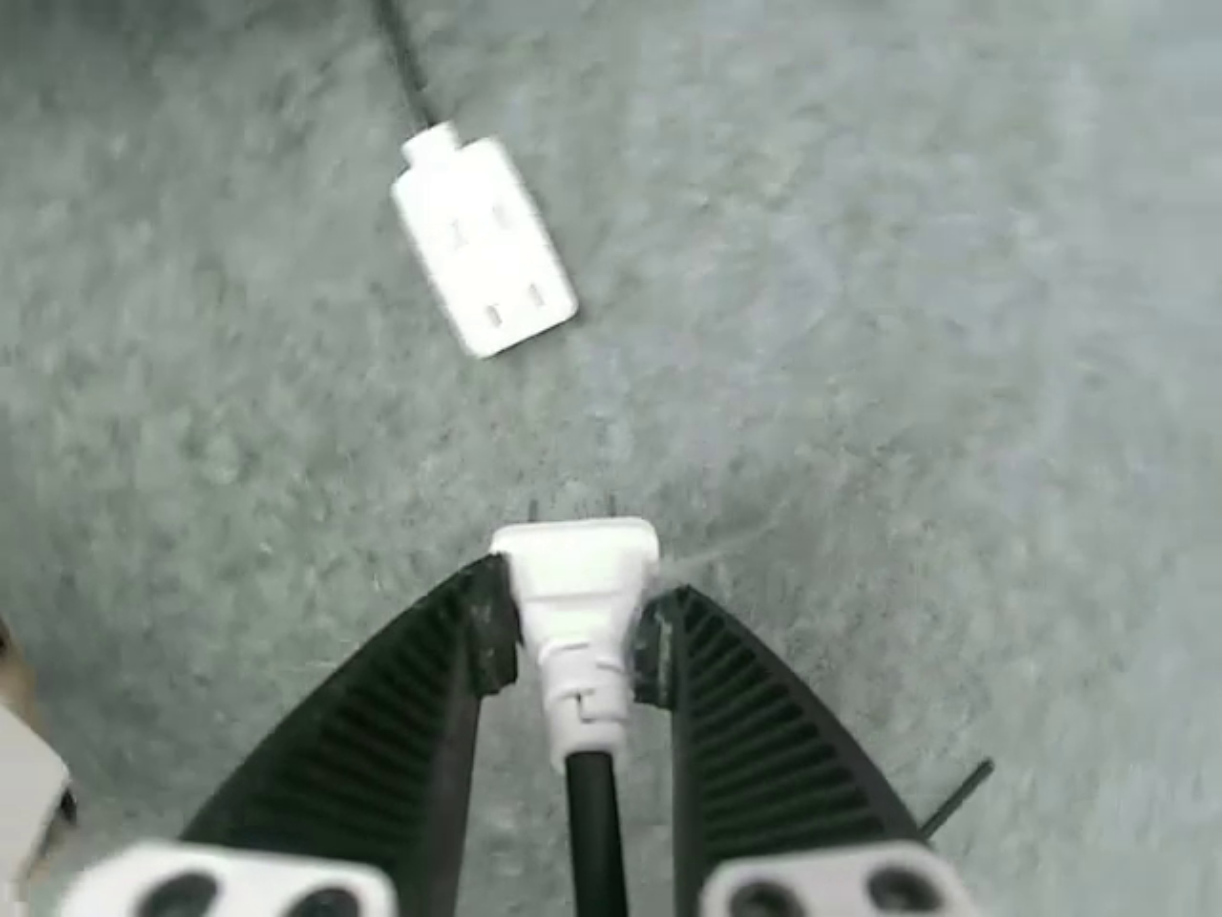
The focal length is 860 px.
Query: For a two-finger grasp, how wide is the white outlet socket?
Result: 0.032 m.
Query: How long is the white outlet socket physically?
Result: 0.057 m.
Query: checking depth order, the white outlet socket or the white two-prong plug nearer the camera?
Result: The white two-prong plug.
